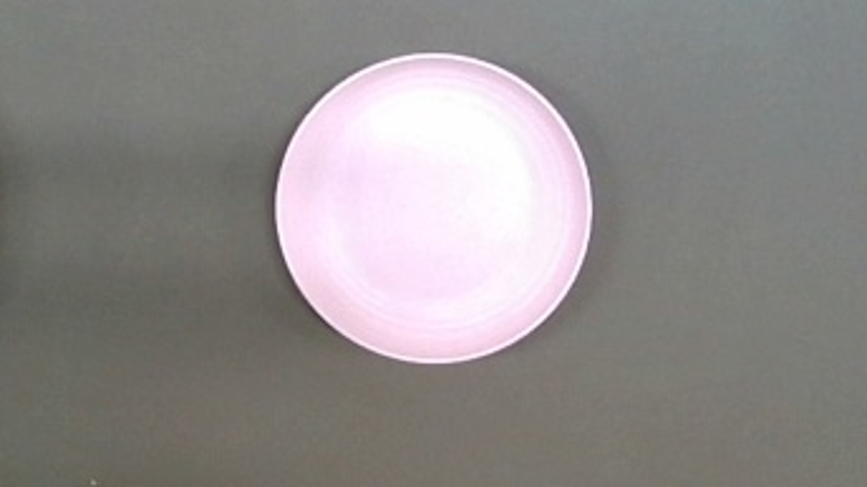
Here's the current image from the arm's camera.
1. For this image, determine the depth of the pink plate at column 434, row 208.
62.7 cm.
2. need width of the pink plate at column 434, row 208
19.8 cm.
